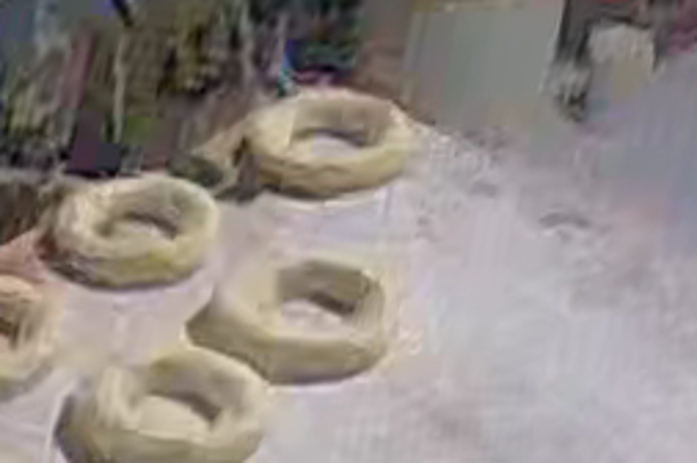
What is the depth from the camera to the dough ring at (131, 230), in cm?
90.5
